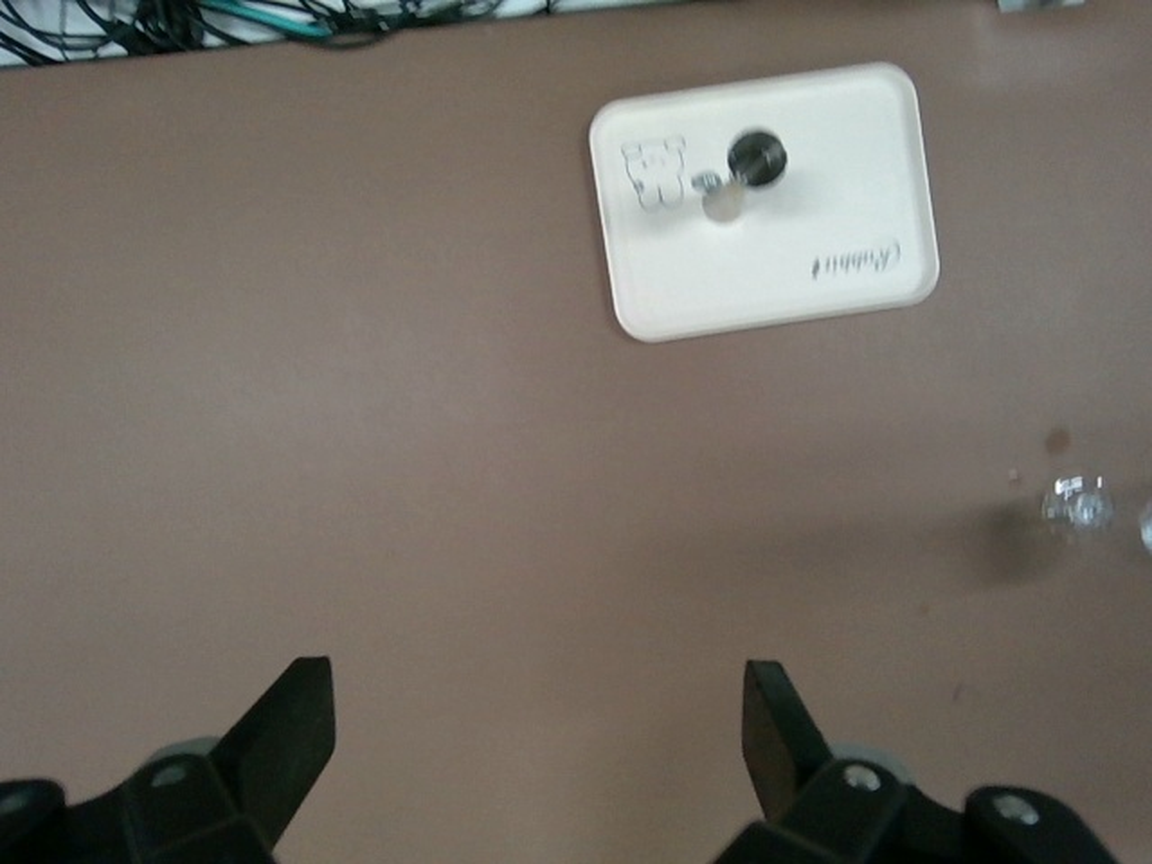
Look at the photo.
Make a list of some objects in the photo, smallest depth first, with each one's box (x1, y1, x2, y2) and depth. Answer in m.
1. black round knob: [727, 130, 787, 187], 0.540 m
2. white rectangular tray: [590, 63, 940, 342], 0.654 m
3. clear glass object: [1042, 473, 1116, 533], 0.670 m

